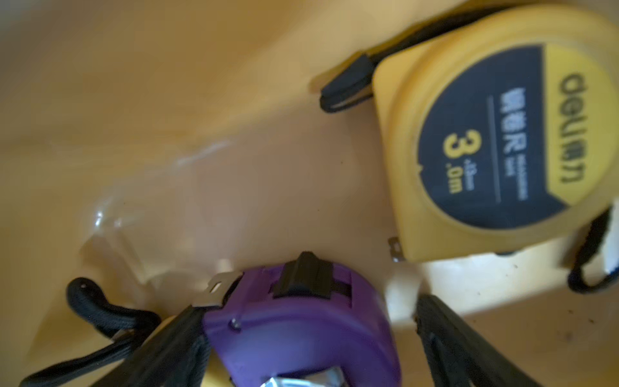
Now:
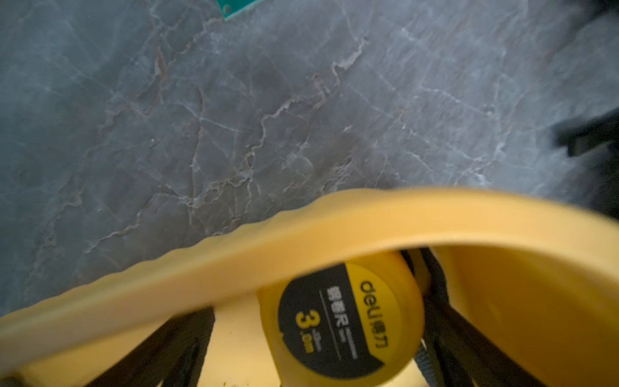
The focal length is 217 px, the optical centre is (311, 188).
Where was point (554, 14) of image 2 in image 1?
out of view
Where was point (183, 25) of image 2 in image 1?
out of view
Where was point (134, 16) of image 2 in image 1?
out of view
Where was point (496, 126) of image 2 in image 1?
out of view
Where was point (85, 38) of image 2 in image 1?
out of view
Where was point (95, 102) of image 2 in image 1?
out of view
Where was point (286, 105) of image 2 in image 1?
out of view
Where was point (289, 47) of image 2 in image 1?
out of view
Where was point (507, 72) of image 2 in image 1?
out of view
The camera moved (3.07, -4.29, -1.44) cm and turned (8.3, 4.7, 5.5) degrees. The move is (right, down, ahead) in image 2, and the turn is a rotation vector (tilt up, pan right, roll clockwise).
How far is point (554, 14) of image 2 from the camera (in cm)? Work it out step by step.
Match in image 1: out of view, so can't triangulate
Depth by eye ≈ 7.6 cm
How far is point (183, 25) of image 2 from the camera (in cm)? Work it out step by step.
Match in image 1: out of view, so can't triangulate
Depth by eye ≈ 8.1 cm
